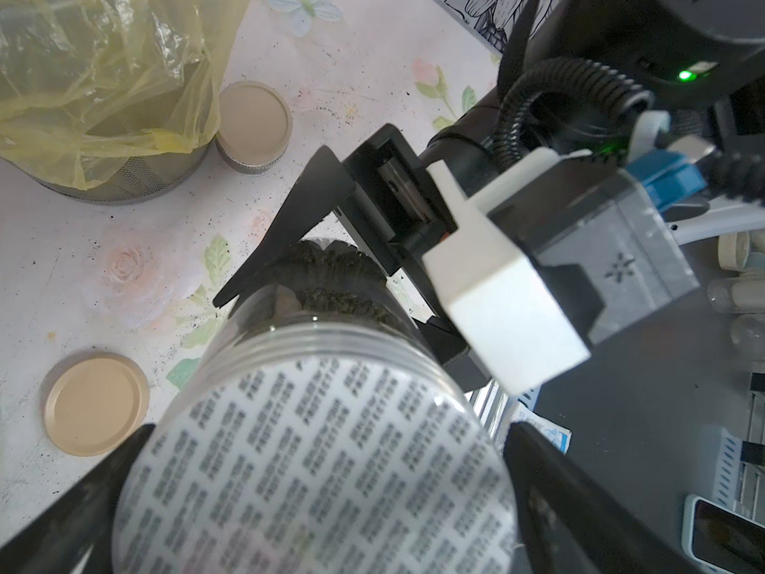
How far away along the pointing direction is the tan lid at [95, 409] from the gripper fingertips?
16.6cm
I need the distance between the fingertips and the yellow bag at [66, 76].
16.2cm
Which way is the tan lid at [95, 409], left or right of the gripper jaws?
left
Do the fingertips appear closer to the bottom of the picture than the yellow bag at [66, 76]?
yes
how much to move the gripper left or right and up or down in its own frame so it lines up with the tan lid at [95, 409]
left 22.2cm / down 18.7cm
